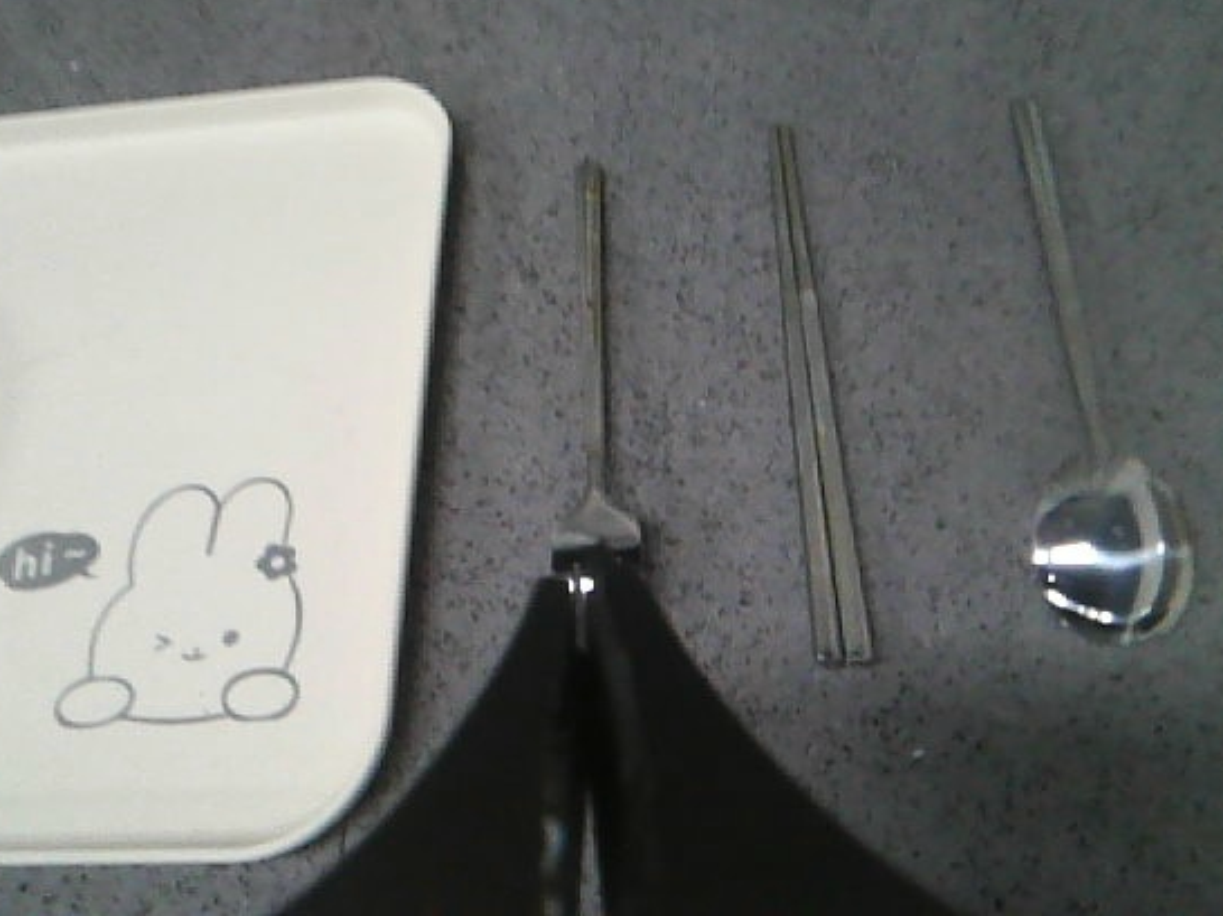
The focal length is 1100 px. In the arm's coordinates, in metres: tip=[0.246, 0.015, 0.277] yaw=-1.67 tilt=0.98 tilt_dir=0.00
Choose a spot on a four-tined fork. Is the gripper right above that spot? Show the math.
Four-tined fork: pixel (592, 368)
Spot straight below the gripper: (716, 912)
Error right in the image ≈ -0.023 m
Error up in the image ≈ 0.147 m
Image right, in the arm's axes = (cos(yaw), sin(yaw)) = (cos(-1.67), sin(-1.67)) = (-0.099, -0.995)
Image up, in the arm's axes = (-sin(yaw), cos(yaw)) = (0.995, -0.099)
Move = error right × image right + error up × image up = -0.023 × (-0.099, -0.995) + 0.147 × (0.995, -0.099) = (0.149, 0.008) m
Goal = tip + move = (0.246, 0.015) + (0.149, 0.008) = (0.395, 0.023) m
Distance to move = √(0.149² + 0.008²) = 0.149 m
Lined up (within 0.02 m)? 0.149 ≥ 0.02, so no
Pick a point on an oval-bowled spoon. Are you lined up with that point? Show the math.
Oval-bowled spoon: pixel (1085, 402)
Spot straight below the gripper: (716, 912)
Error right in the image ≈ 0.112 m
Error up in the image ≈ 0.122 m
Image right, in the arm's axes = (cos(yaw), sin(yaw)) = (cos(-1.67), sin(-1.67)) = (-0.099, -0.995)
Image up, in the arm's axes = (-sin(yaw), cos(yaw)) = (0.995, -0.099)
Move = error right × image right + error up × image up = 0.112 × (-0.099, -0.995) + 0.122 × (0.995, -0.099) = (0.110, -0.124) m
Goal = tip + move = (0.246, 0.015) + (0.110, -0.124) = (0.356, -0.109) m
Distance to move = √(0.110² + (-0.124)²) = 0.166 m
Lined up (within 0.02 m)? 0.166 ≥ 0.02, so no
